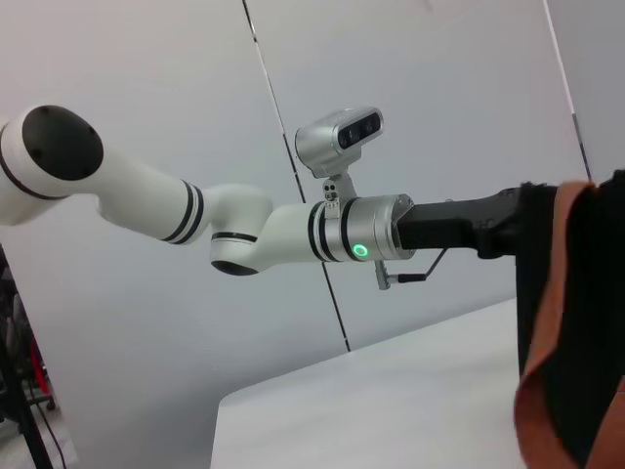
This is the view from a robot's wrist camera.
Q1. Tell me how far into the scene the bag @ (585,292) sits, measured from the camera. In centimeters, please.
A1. 36.4

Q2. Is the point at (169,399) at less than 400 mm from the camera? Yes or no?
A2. no

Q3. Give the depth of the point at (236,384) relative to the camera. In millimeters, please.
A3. 851

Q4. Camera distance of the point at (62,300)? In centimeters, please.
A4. 81.5

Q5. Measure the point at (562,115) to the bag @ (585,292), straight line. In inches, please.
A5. 22.8

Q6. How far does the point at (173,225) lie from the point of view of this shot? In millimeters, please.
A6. 537

